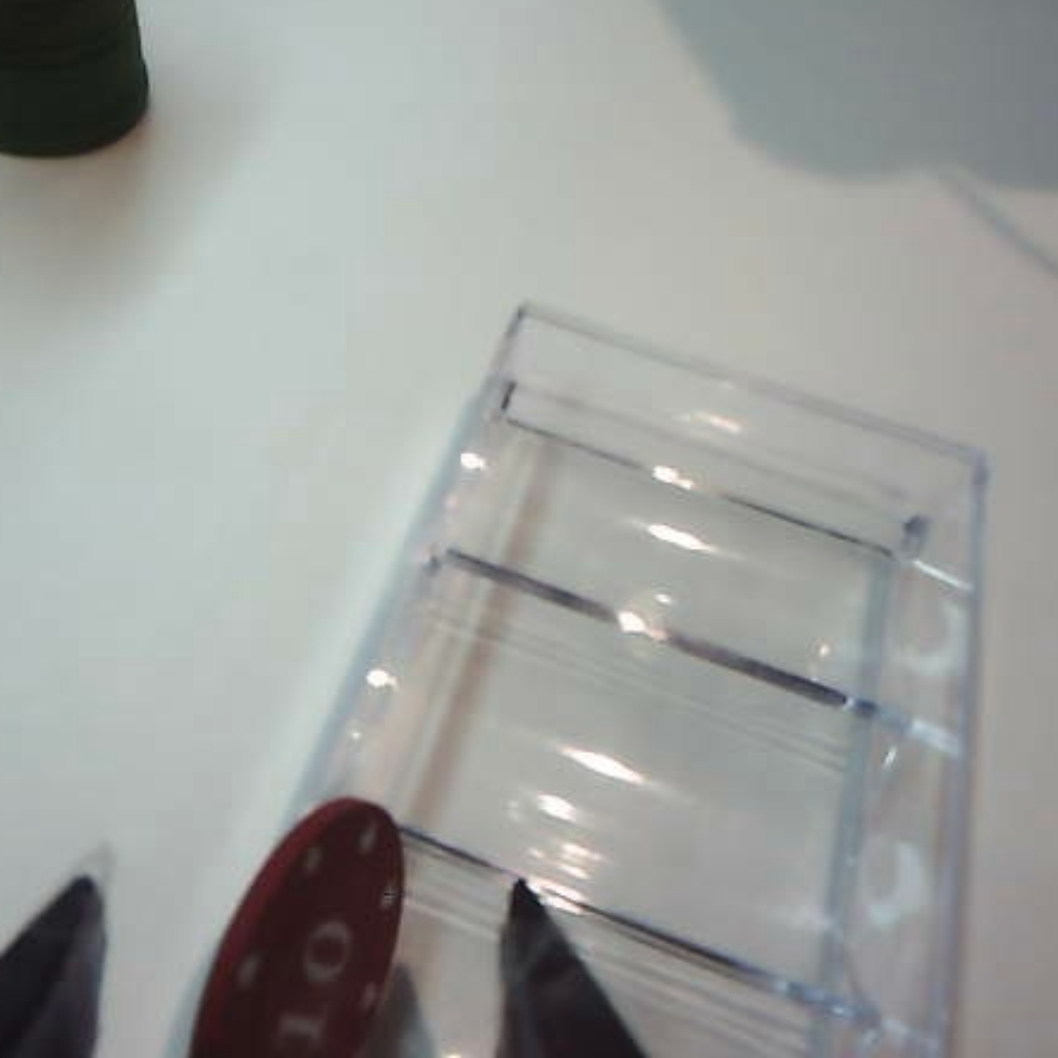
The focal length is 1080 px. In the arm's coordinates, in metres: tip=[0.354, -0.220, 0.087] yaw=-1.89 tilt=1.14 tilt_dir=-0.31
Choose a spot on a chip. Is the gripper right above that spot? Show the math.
Chip: pixel (314, 954)
Spot straight below the gripper: (312, 971)
Gap right in the image ≈ -0.001 m
Gap up in the image ≈ 0.003 m
Image right, in the arm's axes = (cos(yaw), sin(yaw)) = (cos(-1.89), sin(-1.89)) = (-0.314, -0.949)
Image up, in the arm's axes = (-sin(yaw), cos(yaw)) = (0.949, -0.314)
Move = gap right * image right + gap up * image up = -0.001 * (-0.314, -0.949) + 0.003 * (0.949, -0.314) = (0.003, 0.000) m
Target = tip + move = (0.354, -0.220) + (0.003, 0.000) = (0.357, -0.220) m
Distance to move = sqrt(0.003^2 + 0.000^2) = 0.003 m
Lined up (within 0.02 m)? 0.003 < 0.02, so yes
